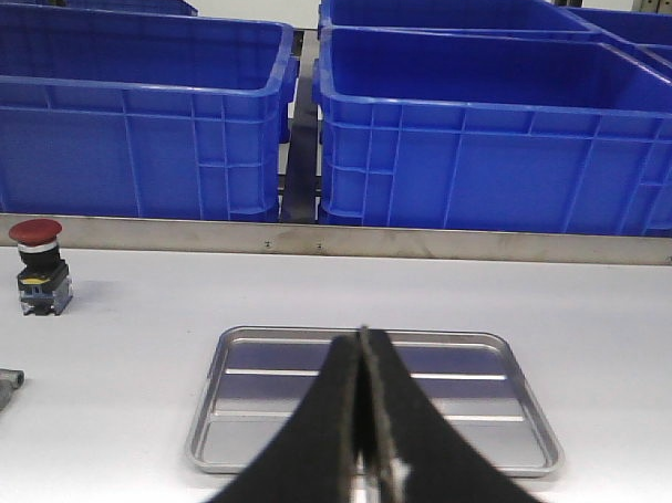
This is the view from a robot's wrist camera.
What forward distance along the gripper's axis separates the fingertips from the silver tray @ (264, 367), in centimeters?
about 25.6 cm
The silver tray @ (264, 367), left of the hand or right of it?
left
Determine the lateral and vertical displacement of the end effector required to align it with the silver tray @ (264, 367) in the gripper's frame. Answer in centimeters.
left 7.2 cm, then down 17.9 cm
